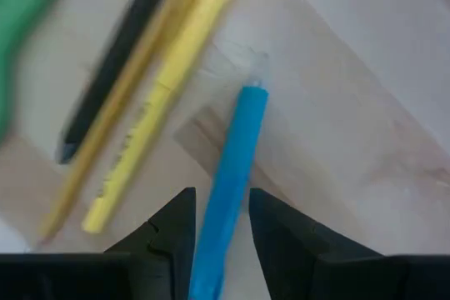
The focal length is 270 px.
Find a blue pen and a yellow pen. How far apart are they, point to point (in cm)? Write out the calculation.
Blue pen: at (232, 174), depth ≈ 11.9 cm
Yellow pen: at (188, 44), depth ≈ 11.7 cm
Difference across the image ≈ 5.9 cm
Depth difference = 11.9 - 11.7 = 0.2 cm
Total distance = √(difference across the image² + depth difference²) = √(5.9² + 0.2²) = 5.9 cm
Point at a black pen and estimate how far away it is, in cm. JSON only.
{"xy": [122, 51], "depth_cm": 12.3}
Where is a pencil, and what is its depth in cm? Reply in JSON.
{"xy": [140, 59], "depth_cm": 12.1}
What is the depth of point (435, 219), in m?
0.130
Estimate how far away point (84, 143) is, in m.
0.127
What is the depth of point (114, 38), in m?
0.124
